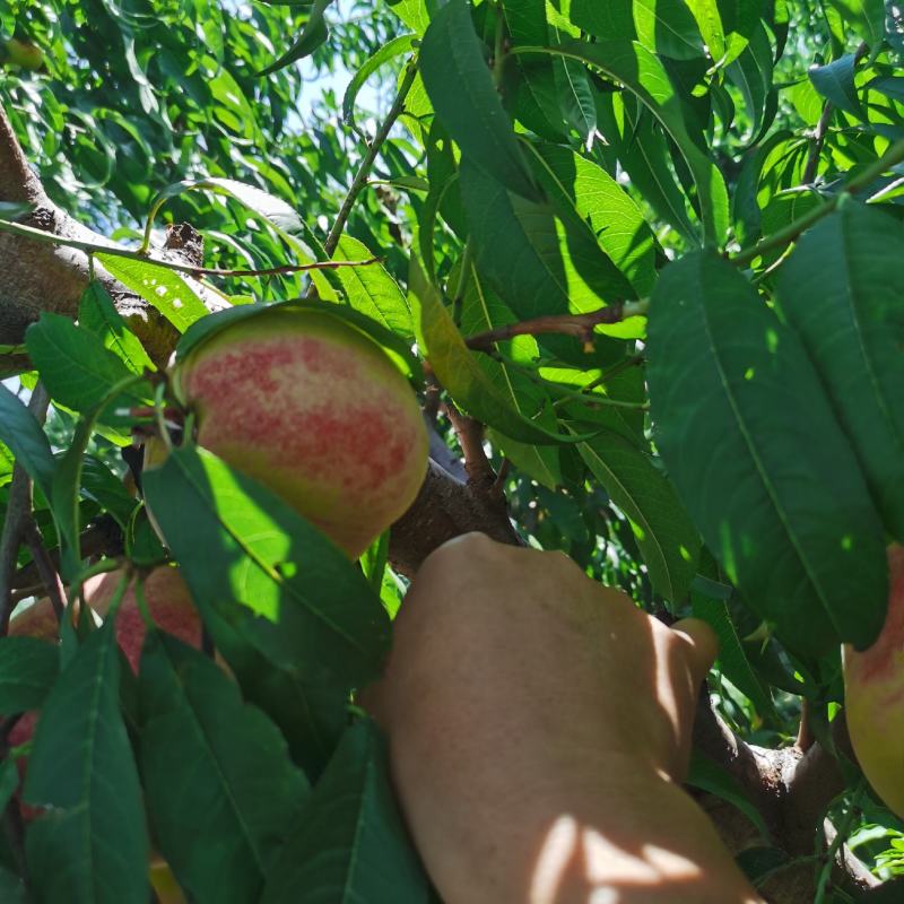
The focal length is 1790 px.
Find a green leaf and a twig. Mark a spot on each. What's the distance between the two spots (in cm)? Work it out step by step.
Green leaf: at (763, 459), depth ≈ 46.9 cm
Twig: at (371, 161), depth ≈ 70.2 cm
Difference across the image ≈ 16.2 cm
Depth difference = 70.2 - 46.9 = 23.3 cm
Total distance = √(difference across the image² + depth difference²) = √(16.2² + 23.3²) = 28.4 cm
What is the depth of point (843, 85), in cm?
75.1
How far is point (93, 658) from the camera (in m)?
0.507
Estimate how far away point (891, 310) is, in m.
0.482
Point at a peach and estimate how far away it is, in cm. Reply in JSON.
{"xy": [311, 419], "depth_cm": 53.4}
